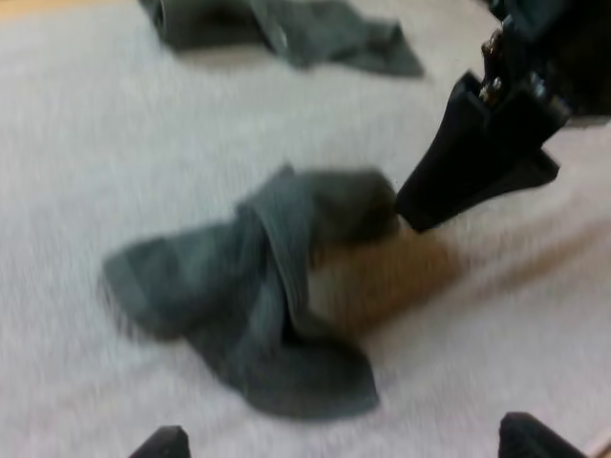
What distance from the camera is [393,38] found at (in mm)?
615

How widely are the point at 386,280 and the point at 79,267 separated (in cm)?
21.5

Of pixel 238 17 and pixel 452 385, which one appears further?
pixel 238 17

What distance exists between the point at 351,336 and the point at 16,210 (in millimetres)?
254

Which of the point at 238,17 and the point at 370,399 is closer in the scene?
the point at 370,399

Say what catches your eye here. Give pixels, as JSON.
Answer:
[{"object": "towel", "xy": [259, 297]}]

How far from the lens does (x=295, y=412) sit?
358 millimetres

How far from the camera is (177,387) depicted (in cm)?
35.5

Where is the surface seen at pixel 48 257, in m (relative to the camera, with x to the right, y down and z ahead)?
(-0.183, 0.012, 0.398)

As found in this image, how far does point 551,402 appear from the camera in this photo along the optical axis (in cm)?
39.3

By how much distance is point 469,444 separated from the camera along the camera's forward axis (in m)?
0.366

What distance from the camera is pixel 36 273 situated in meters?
0.389

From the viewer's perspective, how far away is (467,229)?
0.469 metres

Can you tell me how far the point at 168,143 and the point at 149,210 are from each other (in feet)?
0.239

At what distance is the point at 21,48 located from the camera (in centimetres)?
52.6

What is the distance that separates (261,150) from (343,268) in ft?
0.425

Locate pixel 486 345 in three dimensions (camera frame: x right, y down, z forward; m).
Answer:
(0.118, 0.074, 0.408)
